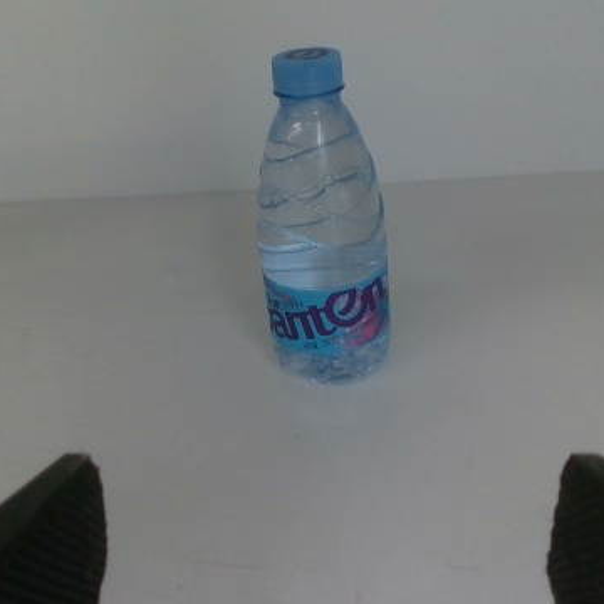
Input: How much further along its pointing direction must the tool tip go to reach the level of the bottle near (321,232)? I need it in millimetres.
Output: 245
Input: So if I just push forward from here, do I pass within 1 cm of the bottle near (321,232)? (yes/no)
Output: no
